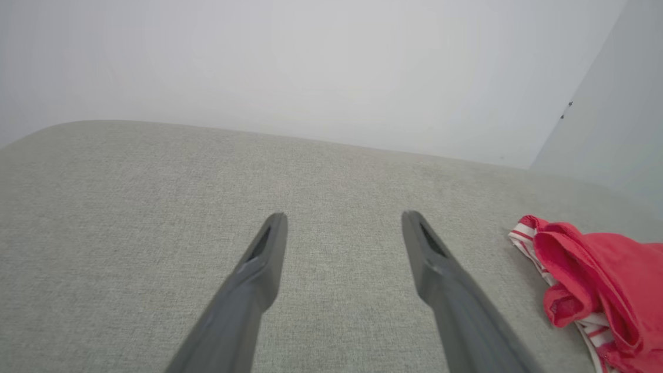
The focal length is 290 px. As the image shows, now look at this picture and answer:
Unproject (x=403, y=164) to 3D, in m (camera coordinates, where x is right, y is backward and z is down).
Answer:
(0.108, -0.433, -0.035)

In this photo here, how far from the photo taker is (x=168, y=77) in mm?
543

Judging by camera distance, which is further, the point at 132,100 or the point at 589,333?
the point at 132,100

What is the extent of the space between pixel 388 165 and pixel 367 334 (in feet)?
0.853

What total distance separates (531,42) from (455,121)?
231 millimetres

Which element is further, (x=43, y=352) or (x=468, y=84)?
(x=468, y=84)

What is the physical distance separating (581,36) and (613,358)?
715mm

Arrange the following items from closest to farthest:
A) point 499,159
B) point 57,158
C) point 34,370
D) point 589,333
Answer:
point 34,370 → point 589,333 → point 57,158 → point 499,159

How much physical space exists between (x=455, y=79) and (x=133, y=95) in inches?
25.96

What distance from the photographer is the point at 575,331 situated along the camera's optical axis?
0.234m

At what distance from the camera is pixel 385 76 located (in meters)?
0.596

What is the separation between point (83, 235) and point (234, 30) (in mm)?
425

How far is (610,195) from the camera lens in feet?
1.651

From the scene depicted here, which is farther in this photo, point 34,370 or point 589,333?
point 589,333

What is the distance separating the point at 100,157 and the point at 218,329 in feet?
1.237

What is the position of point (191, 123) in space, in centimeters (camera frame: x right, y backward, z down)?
(-28.4, -59.2, -13.0)

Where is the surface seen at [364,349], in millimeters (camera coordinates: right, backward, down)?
(22, -200, 112)

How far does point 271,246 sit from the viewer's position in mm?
88

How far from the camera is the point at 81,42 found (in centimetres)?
49.5

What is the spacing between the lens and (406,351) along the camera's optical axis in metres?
0.204

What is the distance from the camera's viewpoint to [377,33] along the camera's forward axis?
0.546 metres

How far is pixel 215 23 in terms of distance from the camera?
50.6 cm

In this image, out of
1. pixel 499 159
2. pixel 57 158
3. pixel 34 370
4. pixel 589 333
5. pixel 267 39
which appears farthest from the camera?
pixel 499 159
